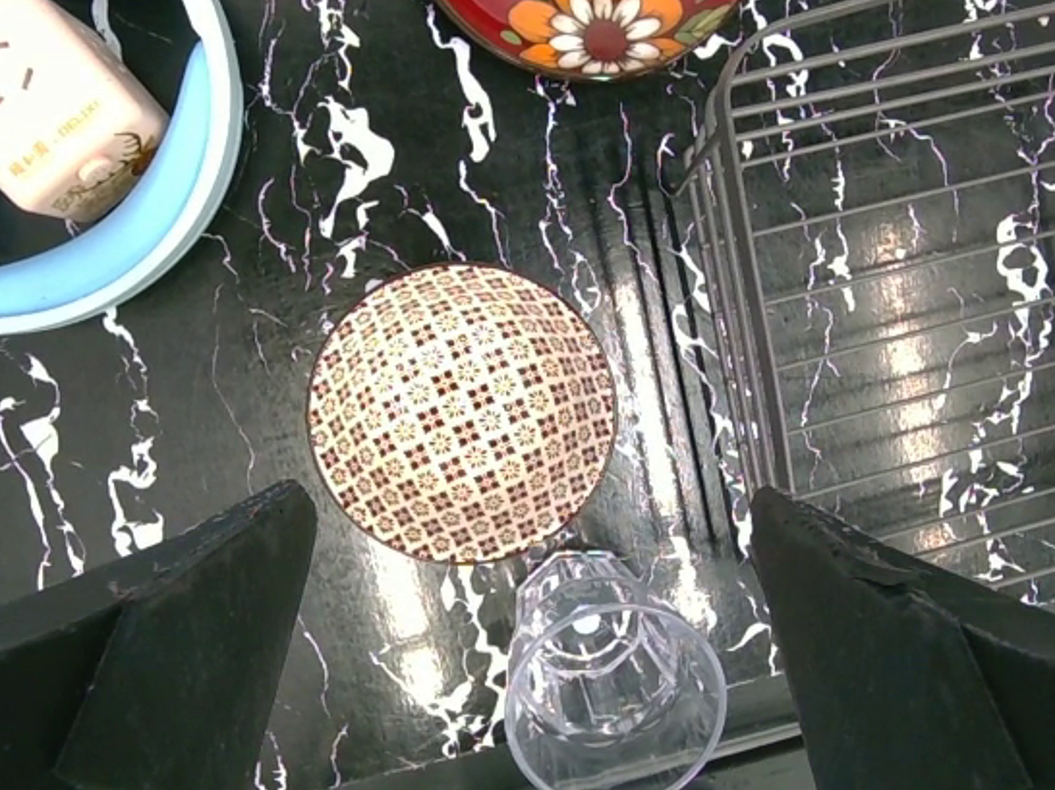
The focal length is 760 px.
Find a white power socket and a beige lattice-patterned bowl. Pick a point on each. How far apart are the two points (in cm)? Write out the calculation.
White power socket: pixel (26, 87), depth ≈ 25.6 cm
Beige lattice-patterned bowl: pixel (462, 402), depth ≈ 26.1 cm
Gap in the image plane ≈ 18.5 cm
Depth gap = 26.1 - 25.6 = 0.5 cm
Distance = √(gap in the image plane² + depth gap²) = √(18.5² + 0.5²) = 18.5 cm
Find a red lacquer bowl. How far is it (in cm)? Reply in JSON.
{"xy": [609, 4], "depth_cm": 32.1}
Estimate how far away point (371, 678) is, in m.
0.358
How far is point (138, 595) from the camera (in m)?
0.085
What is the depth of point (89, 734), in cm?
7.4
